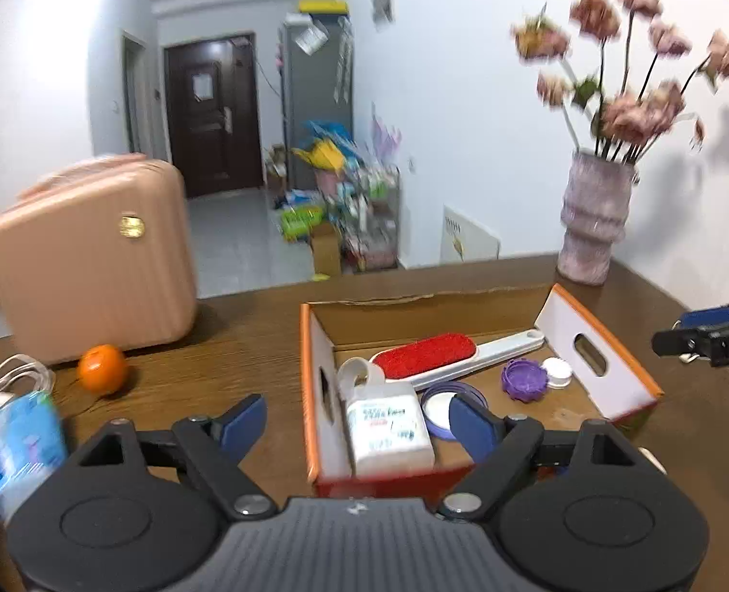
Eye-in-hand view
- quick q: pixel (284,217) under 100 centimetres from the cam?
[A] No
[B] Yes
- A
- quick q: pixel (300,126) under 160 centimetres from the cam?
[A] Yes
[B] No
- B
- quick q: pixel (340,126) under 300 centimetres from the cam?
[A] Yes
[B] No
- A
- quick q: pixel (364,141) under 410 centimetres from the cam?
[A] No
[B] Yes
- B
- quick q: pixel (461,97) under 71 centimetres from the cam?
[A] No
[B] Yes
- A
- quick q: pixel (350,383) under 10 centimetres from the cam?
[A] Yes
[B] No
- B
